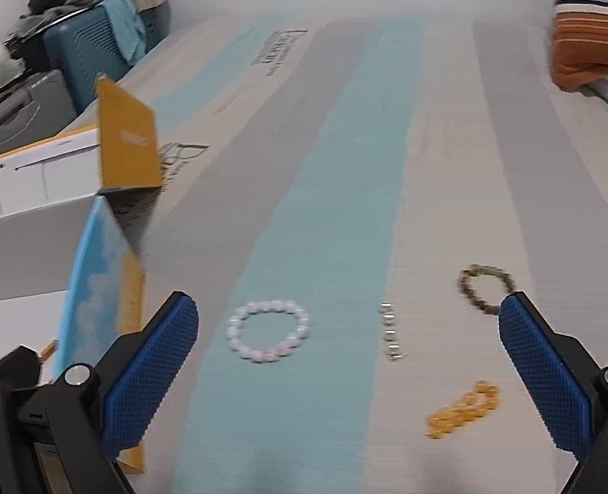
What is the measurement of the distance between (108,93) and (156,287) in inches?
8.37

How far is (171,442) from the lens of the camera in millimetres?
269

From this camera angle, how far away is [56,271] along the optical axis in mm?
371

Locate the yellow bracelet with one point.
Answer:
(462,407)

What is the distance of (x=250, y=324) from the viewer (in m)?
0.34

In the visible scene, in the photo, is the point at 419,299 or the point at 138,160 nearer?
the point at 419,299

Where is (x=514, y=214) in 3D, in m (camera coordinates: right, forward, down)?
(0.250, 0.396, -0.034)

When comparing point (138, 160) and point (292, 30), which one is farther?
point (292, 30)

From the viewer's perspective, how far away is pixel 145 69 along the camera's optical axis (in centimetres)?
89.5

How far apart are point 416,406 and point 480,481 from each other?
0.08 m

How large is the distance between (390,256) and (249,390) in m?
0.19

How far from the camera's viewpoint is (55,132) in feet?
2.75

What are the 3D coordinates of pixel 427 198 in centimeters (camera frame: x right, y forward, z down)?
(15.0, 43.8, -5.7)

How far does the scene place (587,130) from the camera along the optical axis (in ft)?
1.67

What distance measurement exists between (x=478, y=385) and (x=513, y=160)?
1.192 ft

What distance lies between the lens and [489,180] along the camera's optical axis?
449 mm

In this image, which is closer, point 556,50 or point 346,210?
point 346,210

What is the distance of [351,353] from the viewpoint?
0.31 meters
